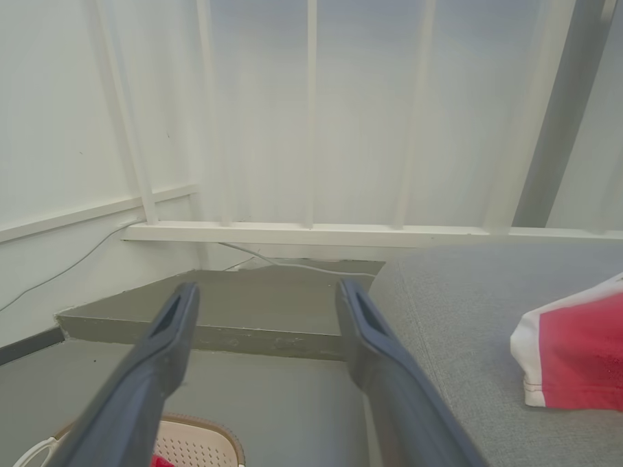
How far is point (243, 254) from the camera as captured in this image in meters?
1.153

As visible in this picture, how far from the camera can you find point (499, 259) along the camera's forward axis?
493mm

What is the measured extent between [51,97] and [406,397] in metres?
0.894

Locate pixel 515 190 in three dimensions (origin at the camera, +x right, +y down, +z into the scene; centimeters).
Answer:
(42.4, -8.8, 77.5)

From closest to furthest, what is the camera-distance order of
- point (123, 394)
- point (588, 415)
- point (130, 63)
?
point (123, 394) → point (588, 415) → point (130, 63)

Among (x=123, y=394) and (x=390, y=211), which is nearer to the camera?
(x=123, y=394)

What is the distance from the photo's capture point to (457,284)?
0.447m

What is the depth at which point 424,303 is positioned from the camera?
43.3 centimetres

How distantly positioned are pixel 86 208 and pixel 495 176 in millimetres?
960

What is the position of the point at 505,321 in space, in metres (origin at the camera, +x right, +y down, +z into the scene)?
(0.202, 0.092, 0.374)

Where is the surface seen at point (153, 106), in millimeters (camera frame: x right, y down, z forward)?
(-400, -323, 825)

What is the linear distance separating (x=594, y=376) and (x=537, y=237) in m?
0.613

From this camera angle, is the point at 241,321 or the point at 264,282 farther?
the point at 264,282

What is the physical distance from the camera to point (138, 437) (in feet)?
0.189

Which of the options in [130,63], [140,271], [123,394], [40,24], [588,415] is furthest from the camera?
[140,271]

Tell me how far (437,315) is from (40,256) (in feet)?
2.840

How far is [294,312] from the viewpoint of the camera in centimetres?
85.2

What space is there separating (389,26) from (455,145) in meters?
0.281

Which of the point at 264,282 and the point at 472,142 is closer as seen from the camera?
the point at 472,142

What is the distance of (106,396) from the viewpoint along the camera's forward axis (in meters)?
0.060

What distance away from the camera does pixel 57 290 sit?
0.776m

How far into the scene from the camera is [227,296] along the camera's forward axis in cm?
90.9

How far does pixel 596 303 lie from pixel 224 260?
970 mm
